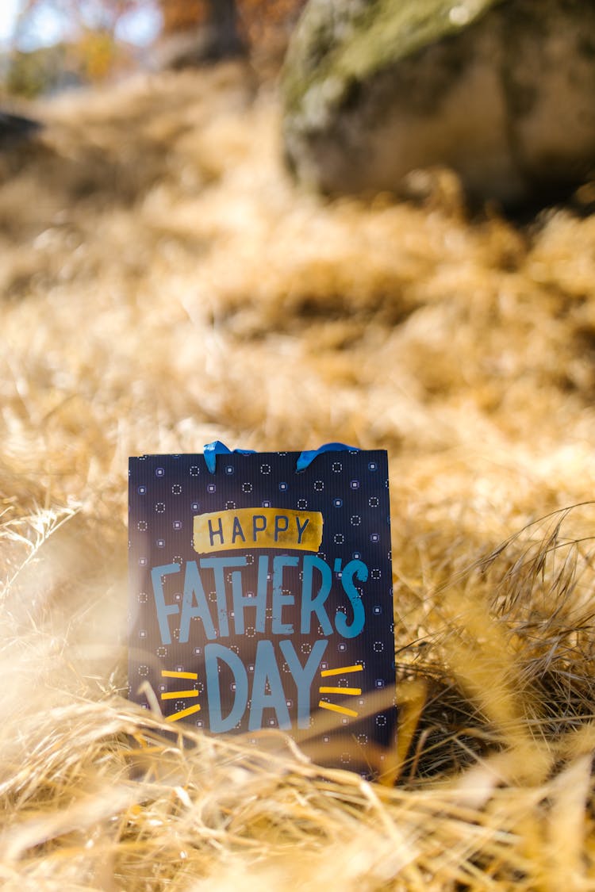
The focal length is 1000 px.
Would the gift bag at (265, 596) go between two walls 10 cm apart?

no

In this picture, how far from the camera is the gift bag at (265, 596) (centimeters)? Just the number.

68.5

